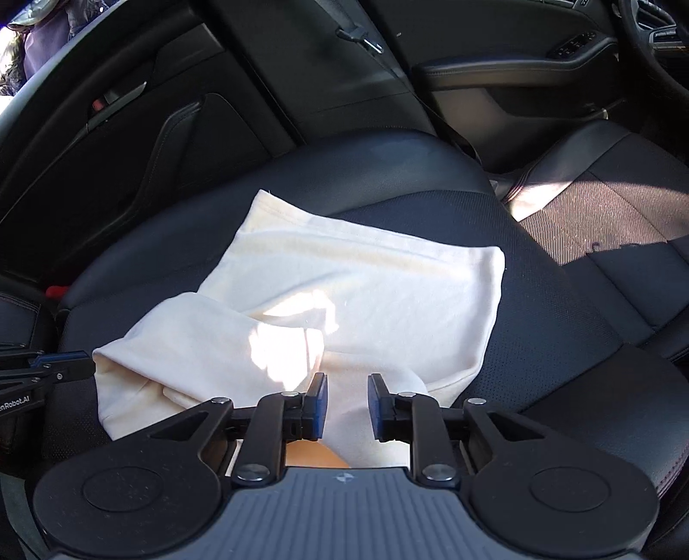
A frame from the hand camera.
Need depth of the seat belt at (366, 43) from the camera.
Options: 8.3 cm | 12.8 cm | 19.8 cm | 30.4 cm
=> 30.4 cm
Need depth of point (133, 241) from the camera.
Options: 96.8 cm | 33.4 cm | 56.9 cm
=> 33.4 cm
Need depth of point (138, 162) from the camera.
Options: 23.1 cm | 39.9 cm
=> 39.9 cm
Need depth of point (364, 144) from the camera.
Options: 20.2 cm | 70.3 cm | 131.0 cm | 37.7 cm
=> 37.7 cm
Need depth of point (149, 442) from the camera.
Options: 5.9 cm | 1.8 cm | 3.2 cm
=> 5.9 cm
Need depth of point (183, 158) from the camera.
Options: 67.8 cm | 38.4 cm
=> 38.4 cm
